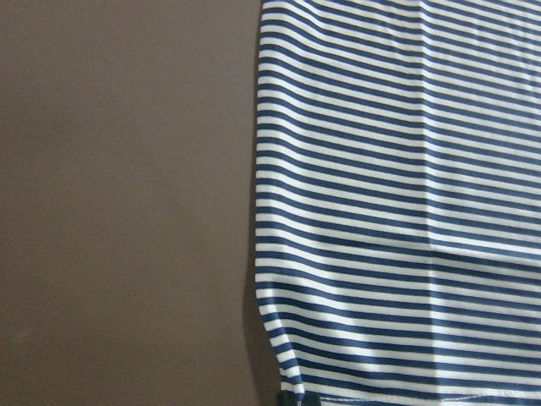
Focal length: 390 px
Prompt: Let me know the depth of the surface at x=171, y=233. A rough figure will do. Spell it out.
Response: sixteen centimetres

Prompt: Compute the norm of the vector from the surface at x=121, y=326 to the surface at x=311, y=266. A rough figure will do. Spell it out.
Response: eight centimetres

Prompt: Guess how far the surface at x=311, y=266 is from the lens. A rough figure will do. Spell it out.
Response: seventeen centimetres

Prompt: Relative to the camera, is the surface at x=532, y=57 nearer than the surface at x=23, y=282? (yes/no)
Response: no

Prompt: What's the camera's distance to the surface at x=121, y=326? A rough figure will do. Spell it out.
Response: sixteen centimetres

